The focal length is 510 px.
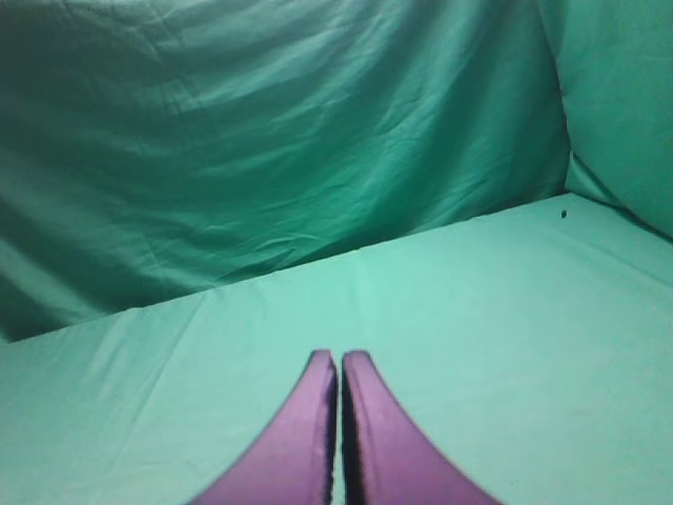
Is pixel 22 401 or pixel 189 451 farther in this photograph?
pixel 22 401

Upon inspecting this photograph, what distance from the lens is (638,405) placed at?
333 mm

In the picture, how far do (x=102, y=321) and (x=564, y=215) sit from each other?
659 mm

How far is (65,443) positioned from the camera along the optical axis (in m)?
0.498

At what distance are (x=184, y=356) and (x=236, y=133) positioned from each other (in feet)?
0.972

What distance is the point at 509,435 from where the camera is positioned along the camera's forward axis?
0.342m

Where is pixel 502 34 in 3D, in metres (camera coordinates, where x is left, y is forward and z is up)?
(-0.200, 0.636, 0.244)

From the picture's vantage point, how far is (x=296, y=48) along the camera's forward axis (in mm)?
645

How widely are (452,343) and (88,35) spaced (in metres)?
0.566

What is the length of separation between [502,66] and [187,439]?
1.800 ft

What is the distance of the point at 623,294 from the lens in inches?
17.55

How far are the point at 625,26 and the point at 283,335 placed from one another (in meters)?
0.448

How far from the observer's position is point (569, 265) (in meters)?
0.515

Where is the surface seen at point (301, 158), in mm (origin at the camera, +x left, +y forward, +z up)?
(51, 706, 103)

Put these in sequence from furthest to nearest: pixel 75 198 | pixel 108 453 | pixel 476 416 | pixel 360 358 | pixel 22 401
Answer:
pixel 75 198, pixel 22 401, pixel 108 453, pixel 476 416, pixel 360 358

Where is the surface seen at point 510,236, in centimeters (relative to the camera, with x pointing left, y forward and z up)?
(-20.3, 61.3, -0.3)

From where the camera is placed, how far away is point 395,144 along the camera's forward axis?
27.18 inches

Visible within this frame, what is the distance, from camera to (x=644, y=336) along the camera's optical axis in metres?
0.392

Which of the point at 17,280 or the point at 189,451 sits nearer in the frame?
the point at 189,451

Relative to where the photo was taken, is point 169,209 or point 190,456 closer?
point 190,456

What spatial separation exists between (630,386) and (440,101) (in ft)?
1.373

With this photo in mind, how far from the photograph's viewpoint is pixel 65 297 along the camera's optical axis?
80.4 cm

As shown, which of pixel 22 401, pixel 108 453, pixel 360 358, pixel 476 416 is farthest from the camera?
pixel 22 401
